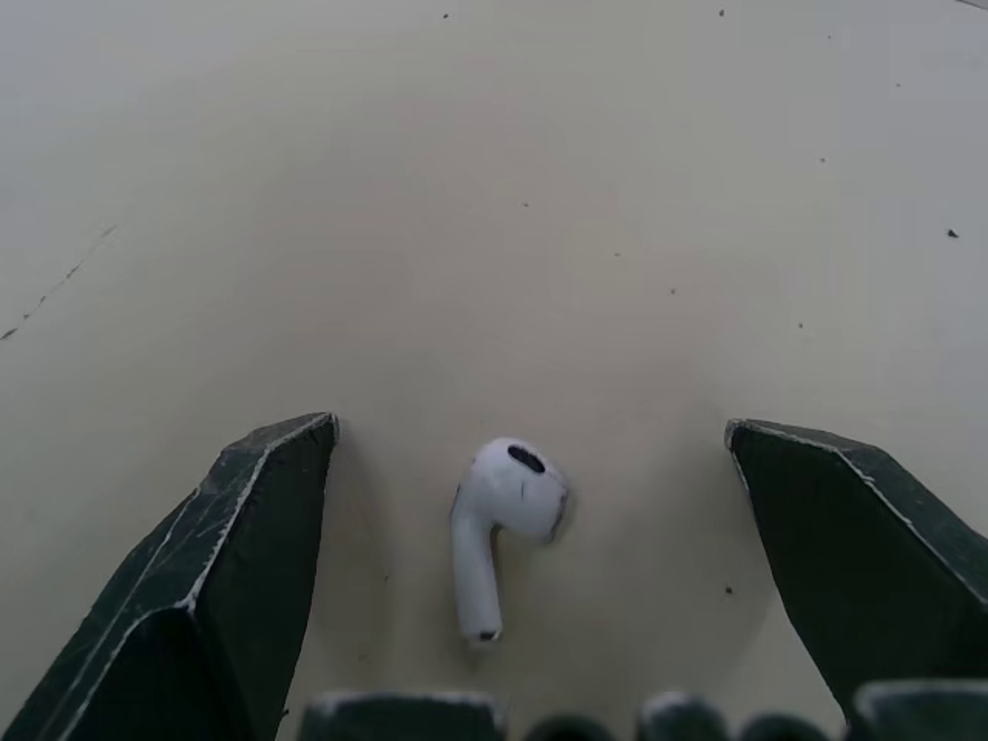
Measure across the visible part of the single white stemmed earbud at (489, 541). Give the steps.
Actual size ≈ 2.6 cm
Endpoints: (455, 602), (538, 454)
Size in the image = √((538 − 455)² + (602 − 454)²) = 170 px
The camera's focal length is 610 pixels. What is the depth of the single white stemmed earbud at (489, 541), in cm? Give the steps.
Depth = focal length × actual size / size in the image = 610 × 2.6 / 170 = 9.3 cm
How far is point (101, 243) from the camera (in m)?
0.126
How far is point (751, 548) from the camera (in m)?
0.099
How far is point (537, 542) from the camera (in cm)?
9.7
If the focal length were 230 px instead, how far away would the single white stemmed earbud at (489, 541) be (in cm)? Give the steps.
Depth = focal length × actual size / size in the image = 230 × 2.6 / 170 = 3.5 cm
